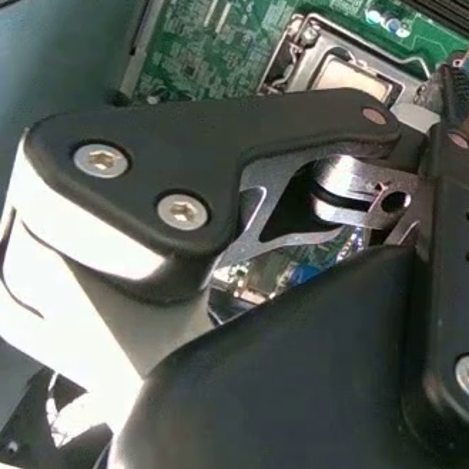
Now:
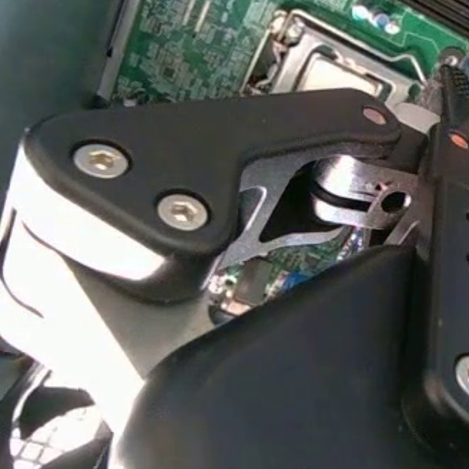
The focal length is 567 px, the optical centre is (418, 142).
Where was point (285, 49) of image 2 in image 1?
[301, 50]
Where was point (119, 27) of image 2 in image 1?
[143, 28]
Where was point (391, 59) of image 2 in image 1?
[401, 61]
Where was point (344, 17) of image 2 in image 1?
[357, 21]
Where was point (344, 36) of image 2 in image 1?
[357, 39]
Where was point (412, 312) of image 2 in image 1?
on the gripper
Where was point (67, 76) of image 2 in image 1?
[96, 73]
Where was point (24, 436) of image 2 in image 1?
[60, 408]
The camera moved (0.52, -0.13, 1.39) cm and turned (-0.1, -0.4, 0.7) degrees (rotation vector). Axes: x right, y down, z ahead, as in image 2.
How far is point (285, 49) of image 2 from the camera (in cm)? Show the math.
In image 1: (301, 50)
Lens distortion: small
Without the rotation = (301, 50) rotated by (0.1, 0.4, -0.7) degrees = (304, 51)
Shift in x = 304 - 285 = 19 px
Pixels from centre = 304 - 418 = -114 px
Depth = (focal length · move right - pixels from centre · move ahead) / shift = (567 · 0.52 - (-114) · 1.39) / 19 = (294.84 - (-158.46)) / 19 = 453.3 / 19 = 23.9 cm
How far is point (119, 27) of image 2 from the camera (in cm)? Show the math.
In image 1: (143, 28)
Lens distortion: small
Without the rotation = (143, 28) rotated by (0.1, 0.4, -0.7) degrees = (146, 31)
Shift in x = 146 - 119 = 27 px
Pixels from centre = 146 - 418 = -272 px
Depth = (focal length · move right - pixels from centre · move ahead) / shift = (567 · 0.52 - (-272) · 1.39) / 27 = (294.84 - (-378.08)) / 27 = 672.92 / 27 = 24.9 cm
